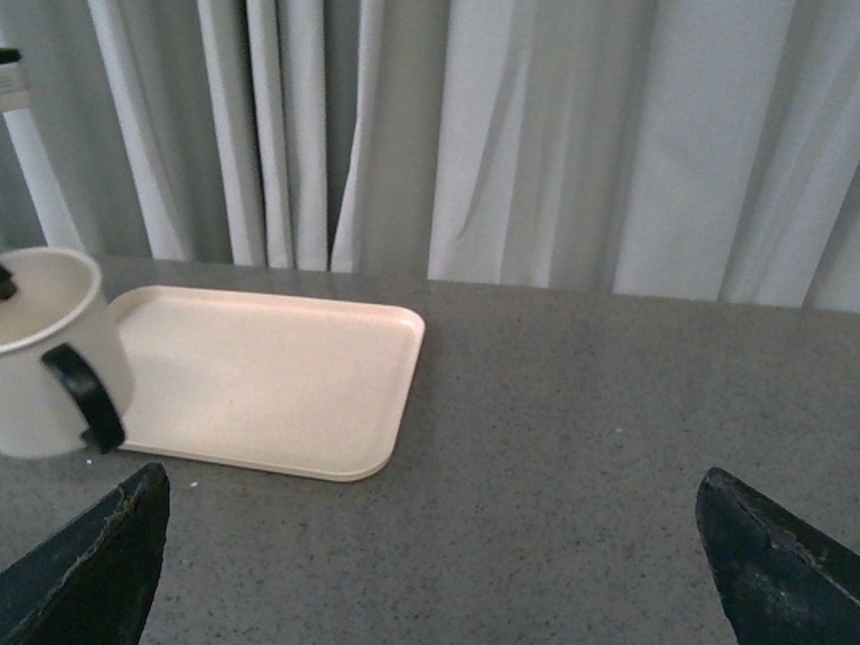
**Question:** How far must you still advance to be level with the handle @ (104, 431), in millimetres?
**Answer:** 216 mm

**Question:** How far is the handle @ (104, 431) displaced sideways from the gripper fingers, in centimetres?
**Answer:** 16.9 cm left

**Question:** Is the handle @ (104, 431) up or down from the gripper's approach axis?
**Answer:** down

